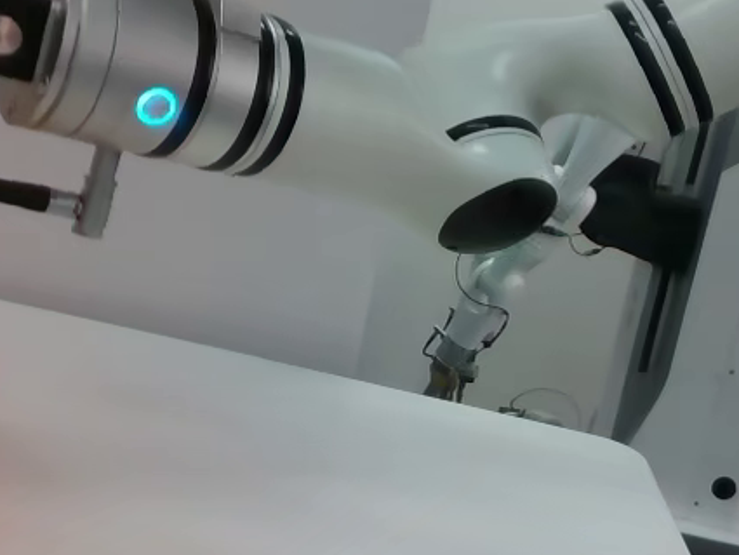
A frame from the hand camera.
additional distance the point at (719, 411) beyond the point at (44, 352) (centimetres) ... 131.8
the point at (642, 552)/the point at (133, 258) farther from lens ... point at (133, 258)
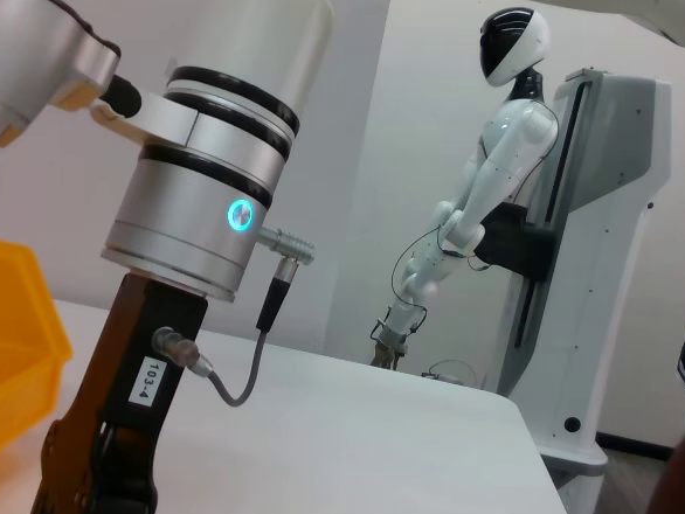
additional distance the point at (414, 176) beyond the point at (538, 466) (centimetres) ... 213.7
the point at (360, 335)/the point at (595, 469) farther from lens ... point at (360, 335)
